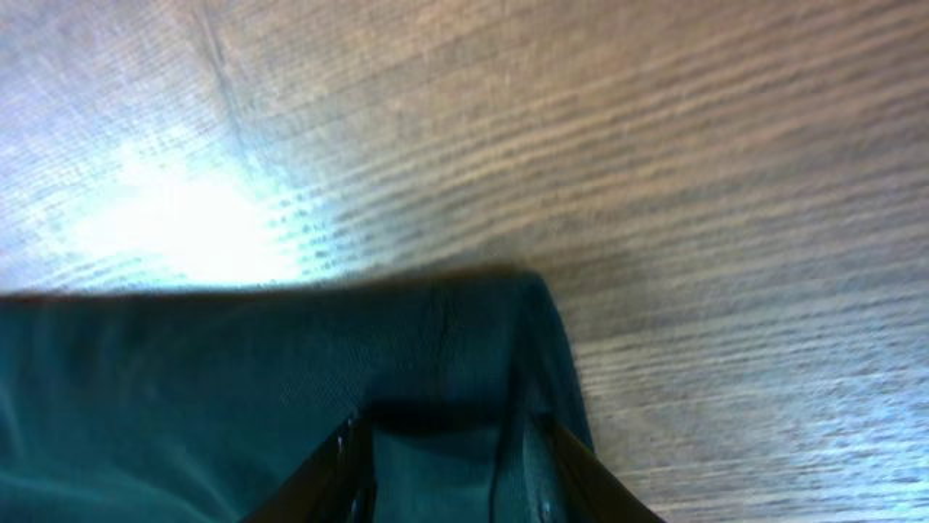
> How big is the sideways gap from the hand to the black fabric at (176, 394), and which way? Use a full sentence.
To line the gripper up with the black fabric at (176, 394), it needs to move 3.0 in left.
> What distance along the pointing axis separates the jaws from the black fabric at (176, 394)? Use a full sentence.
The approach-axis offset between the TCP and the black fabric at (176, 394) is 1.1 in.
